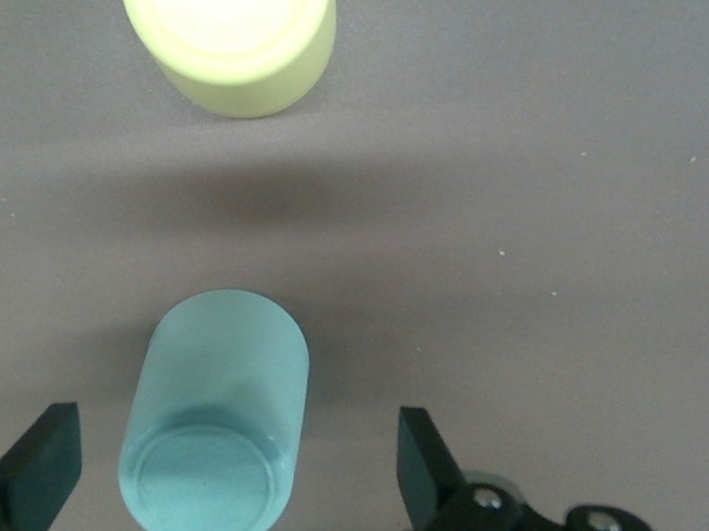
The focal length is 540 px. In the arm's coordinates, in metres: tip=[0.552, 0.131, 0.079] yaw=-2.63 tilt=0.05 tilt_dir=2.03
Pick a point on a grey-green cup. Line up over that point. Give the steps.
Grey-green cup: pixel (216, 439)
Spot straight below the gripper: (245, 411)
Error right in the image ≈ -0.009 m
Error up in the image ≈ -0.006 m
Image right, in the arm's axes = (cos(yaw), sin(yaw)) = (cos(-2.63), sin(-2.63)) = (-0.872, -0.490)
Image up, in the arm's axes = (-sin(yaw), cos(yaw)) = (0.490, -0.872)
Move = error right · image right + error up · image up = -0.009 · (-0.872, -0.490) + (-0.006) · (0.490, -0.872) = (0.005, 0.010) m
Target = tip + move = (0.552, 0.131) + (0.005, 0.010) = (0.557, 0.141) m
Length of the move = √(0.005² + 0.010²) = 0.011 m
Lined up before the move (within 0.02 m)? 0.011 < 0.02, so yes
